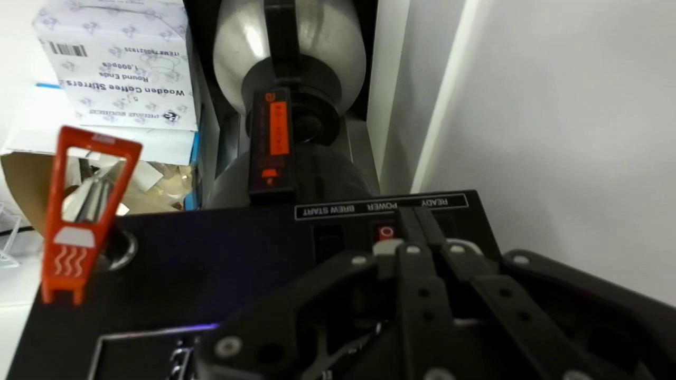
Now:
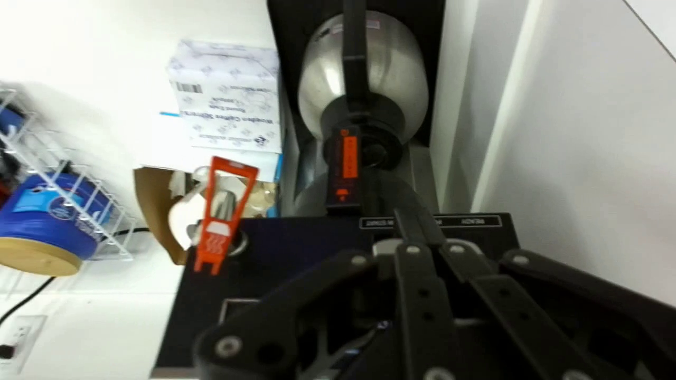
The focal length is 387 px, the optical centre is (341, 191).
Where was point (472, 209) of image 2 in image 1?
[413, 184]
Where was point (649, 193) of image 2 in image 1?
[637, 160]
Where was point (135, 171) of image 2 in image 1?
[2, 157]
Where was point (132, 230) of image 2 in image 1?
[16, 230]
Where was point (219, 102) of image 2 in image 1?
[112, 69]
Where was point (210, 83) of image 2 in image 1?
[97, 44]
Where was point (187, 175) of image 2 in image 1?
[81, 161]
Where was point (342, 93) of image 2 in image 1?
[266, 54]
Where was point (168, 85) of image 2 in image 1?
[38, 46]
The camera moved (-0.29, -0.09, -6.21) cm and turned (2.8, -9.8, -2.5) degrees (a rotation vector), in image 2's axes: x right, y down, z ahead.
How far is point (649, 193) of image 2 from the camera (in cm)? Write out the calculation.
Same point in image 1: (637, 160)
Lens distortion: small
Without the rotation = (637, 160) rotated by (-2.8, 9.8, 2.5) degrees = (759, 192)
Parallax in x = 759 - 649 = 110 px
Pixels from centre = 759 - 341 = 418 px
Depth = (focal length * move right - pixels from centre * move ahead) / parallax = (387 * (-0.29) - 418 * (-6.21)) / 110 = (-112.23 - (-2595.78)) / 110 = 2483.55 / 110 = 22.6 cm
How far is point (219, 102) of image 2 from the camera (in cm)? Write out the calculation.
Same point in image 1: (112, 69)
Lens distortion: small
Without the rotation = (112, 69) rotated by (-2.8, 9.8, 2.5) degrees = (201, 91)
Parallax in x = 201 - 219 = -18 px
Pixels from centre = 201 - 341 = -140 px
Depth = (focal length * move right - pixels from centre * move ahead) / parallax = (387 * (-0.29) - (-140) * (-6.21)) / (-18) = (-112.23 - 869.4) / (-18) = -981.63 / (-18) = 54.5 cm
